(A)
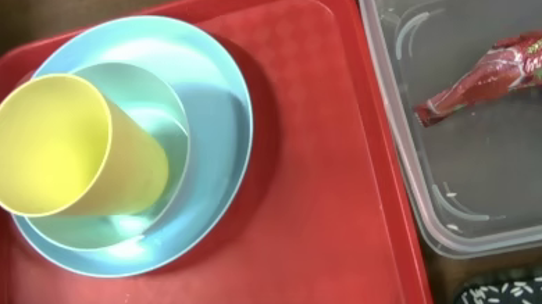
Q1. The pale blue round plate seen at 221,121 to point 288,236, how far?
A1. About 91 mm apart.

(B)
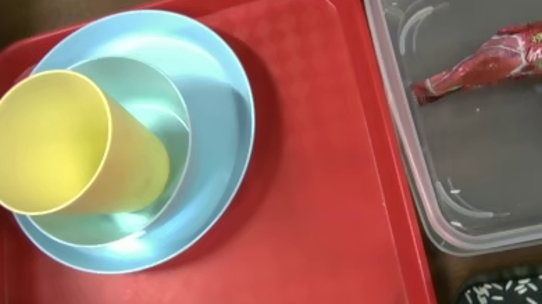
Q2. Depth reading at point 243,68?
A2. Around 306 mm.

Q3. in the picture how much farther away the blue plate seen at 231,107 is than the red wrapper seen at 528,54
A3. Roughly 62 mm.

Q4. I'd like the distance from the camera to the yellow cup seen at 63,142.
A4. Roughly 267 mm.

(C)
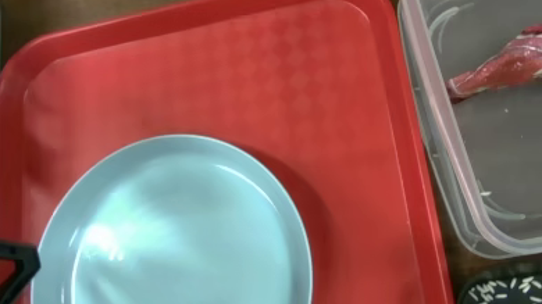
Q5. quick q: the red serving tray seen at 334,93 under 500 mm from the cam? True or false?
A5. True.

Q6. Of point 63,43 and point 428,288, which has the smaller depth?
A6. That would be point 428,288.

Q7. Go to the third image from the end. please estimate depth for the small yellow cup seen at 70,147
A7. Estimated at 268 mm.

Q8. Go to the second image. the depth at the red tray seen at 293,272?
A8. Around 276 mm.

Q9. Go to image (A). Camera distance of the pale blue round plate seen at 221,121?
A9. 314 mm from the camera.

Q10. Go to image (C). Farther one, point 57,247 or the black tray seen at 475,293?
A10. Point 57,247, I'd say.

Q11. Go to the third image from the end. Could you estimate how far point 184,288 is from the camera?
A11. It's about 294 mm away.

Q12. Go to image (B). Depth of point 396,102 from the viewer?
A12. Roughly 187 mm.

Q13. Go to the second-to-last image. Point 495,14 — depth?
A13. Somewhere near 284 mm.

